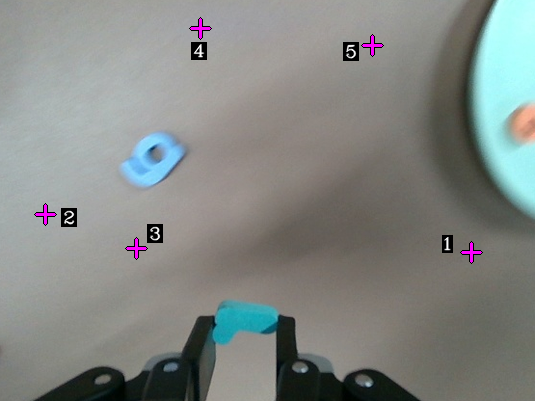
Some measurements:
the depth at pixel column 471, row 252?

0.274 metres

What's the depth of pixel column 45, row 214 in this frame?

0.229 metres

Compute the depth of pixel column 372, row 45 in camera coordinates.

0.233 metres

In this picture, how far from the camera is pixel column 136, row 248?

0.241 metres

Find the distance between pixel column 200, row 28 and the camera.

0.219 metres

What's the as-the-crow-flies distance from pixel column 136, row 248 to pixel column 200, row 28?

0.142 metres

